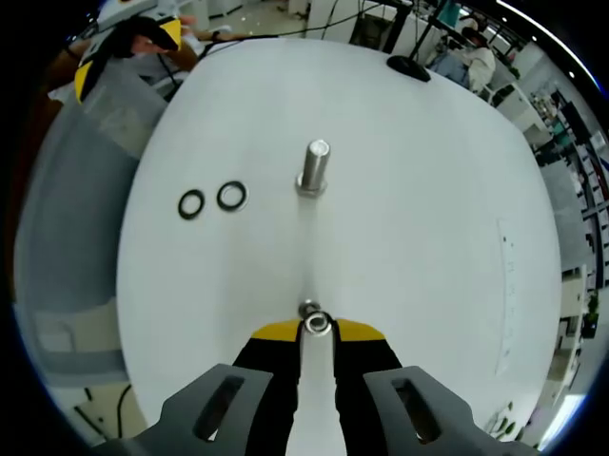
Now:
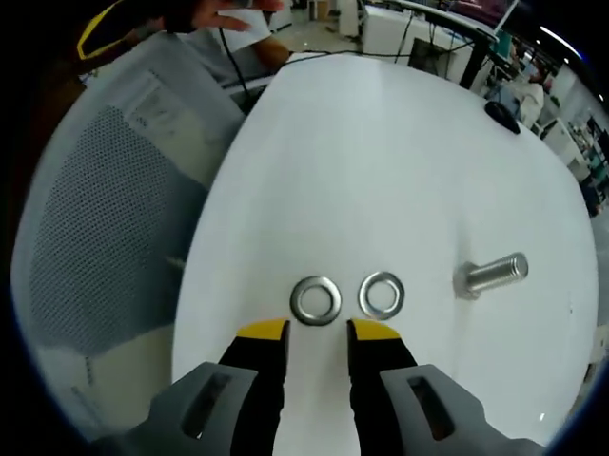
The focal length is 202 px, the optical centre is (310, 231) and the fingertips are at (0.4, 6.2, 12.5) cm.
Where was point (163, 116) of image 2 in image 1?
[113, 114]
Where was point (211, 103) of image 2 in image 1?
[144, 99]
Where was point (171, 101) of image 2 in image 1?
[118, 102]
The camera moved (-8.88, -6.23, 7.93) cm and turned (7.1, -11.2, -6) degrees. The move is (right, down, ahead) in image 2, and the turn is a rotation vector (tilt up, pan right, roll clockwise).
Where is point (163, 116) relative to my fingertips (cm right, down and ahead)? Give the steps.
Match in image 1: (113, 114)
Lens distortion: too large to triangulate
Depth by eye ~ 13.6 cm
Right of the camera ~ -14.7 cm
Down from the camera ~ -11.5 cm
From the fingertips = (right, down, depth) - fingertips = (-14.7, -11.5, 13.6) - (0.4, 6.2, 12.5) = (-15.1, -17.7, 1.1) cm
Would closing now pinch that exact spot? no
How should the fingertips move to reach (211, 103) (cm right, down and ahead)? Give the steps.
Match in image 1: (144, 99)
Lens distortion: too large to triangulate
Depth by eye ~ 18.2 cm
Right of the camera ~ -11.7 cm
Down from the camera ~ -15.2 cm
From the fingertips = (right, down, depth) - fingertips = (-11.7, -15.2, 18.2) - (0.4, 6.2, 12.5) = (-12.1, -21.4, 5.7) cm
Would closing now pinch that exact spot? no
